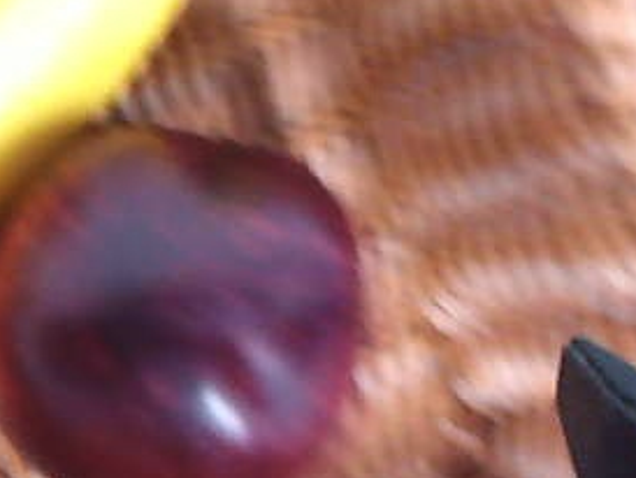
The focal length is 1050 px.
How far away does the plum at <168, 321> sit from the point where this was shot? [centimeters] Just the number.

13.8

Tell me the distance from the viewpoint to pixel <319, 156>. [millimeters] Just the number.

206

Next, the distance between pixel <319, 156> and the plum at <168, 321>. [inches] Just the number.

3.0

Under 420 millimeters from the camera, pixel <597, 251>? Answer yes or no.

yes

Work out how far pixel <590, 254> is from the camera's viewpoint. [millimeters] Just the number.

174

